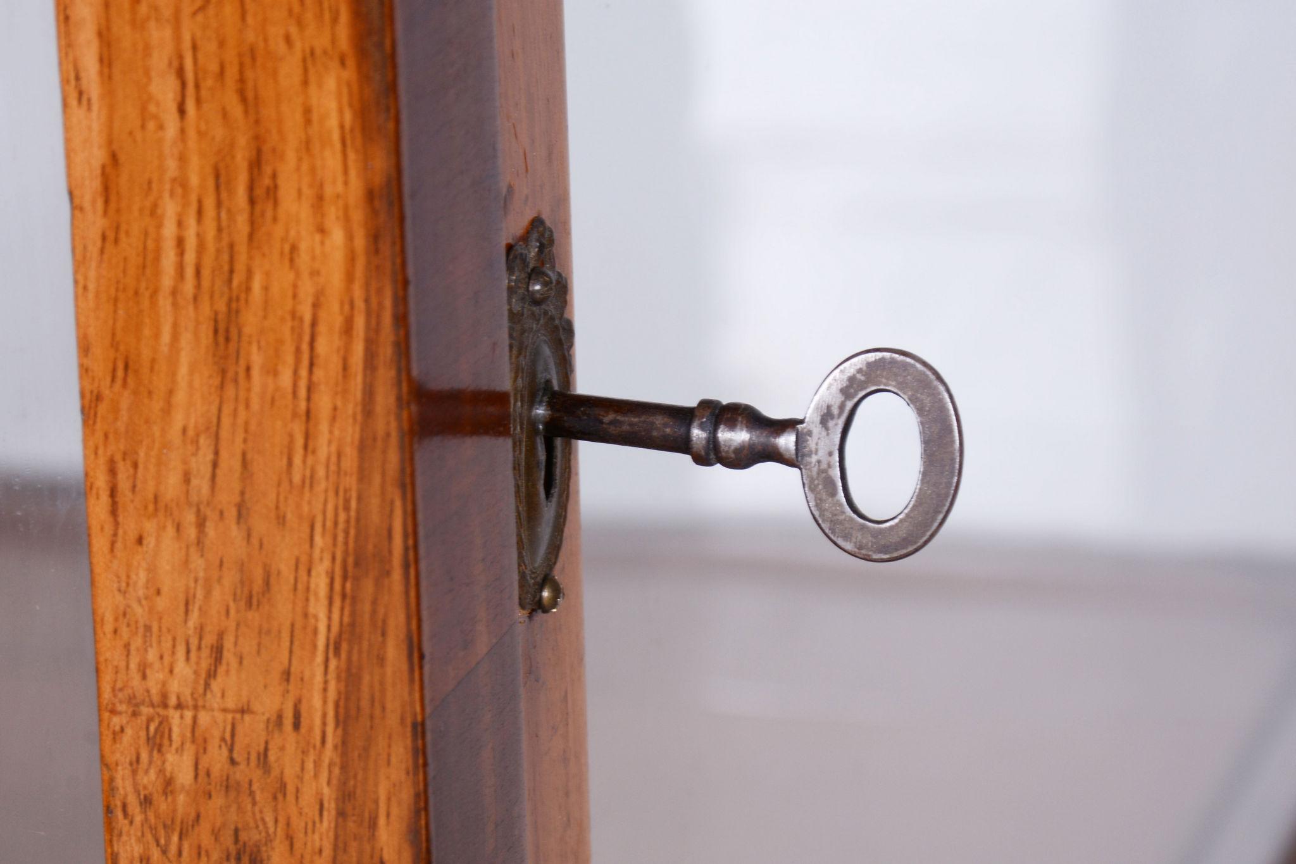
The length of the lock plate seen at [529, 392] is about 5 centimetres.
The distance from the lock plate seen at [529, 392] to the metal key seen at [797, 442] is 3 centimetres.
